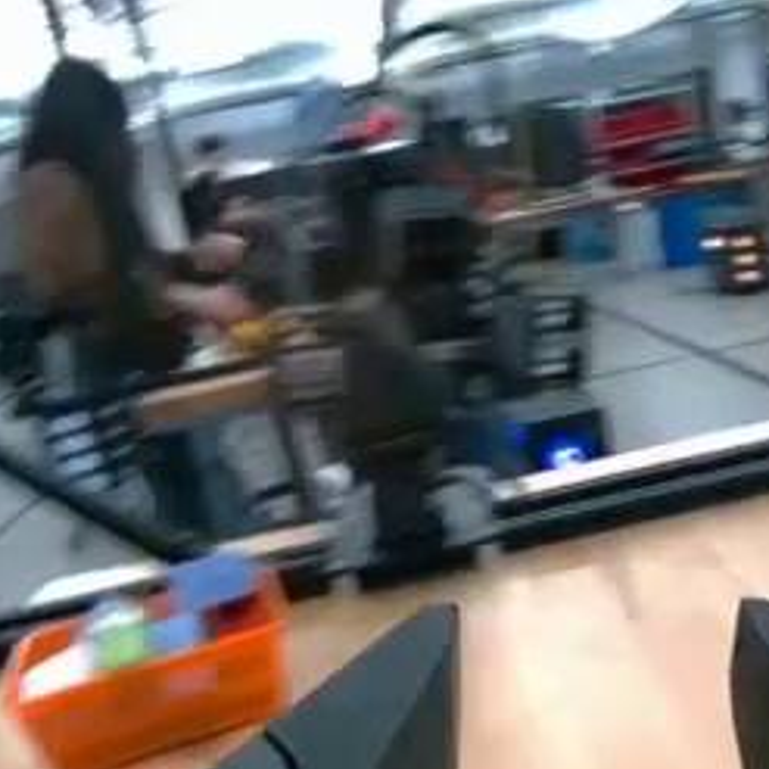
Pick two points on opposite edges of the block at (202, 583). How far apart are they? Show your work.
Physical span ≈ 4.8 cm
Opposite edges: (172, 583), (253, 583)
Span in pixels = 253 - 172 = 81 px
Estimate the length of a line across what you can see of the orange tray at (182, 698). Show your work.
Physical span ≈ 14.0 cm
Opposite edges: (10, 715), (282, 647)
Span in pixels = sqrt((282 - 10)^2 + (715 - 647)^2) = 280 px
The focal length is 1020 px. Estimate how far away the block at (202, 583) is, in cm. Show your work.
Distance from the camera = focal length * physical span / span in pixels = 1020 * 4.8 / 81 = 60.4 cm
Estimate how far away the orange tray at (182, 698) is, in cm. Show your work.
Distance from the camera = focal length * physical span / span in pixels = 1020 * 14.0 / 280 = 51.0 cm
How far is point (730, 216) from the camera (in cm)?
571.7
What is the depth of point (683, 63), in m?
5.401
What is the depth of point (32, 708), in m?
0.516
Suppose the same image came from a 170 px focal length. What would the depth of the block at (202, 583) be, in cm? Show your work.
Distance from the camera = focal length * physical span / span in pixels = 170 * 4.8 / 81 = 10.1 cm
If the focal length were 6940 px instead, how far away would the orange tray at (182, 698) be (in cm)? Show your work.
Distance from the camera = focal length * physical span / span in pixels = 6940 * 14.0 / 280 = 347.0 cm
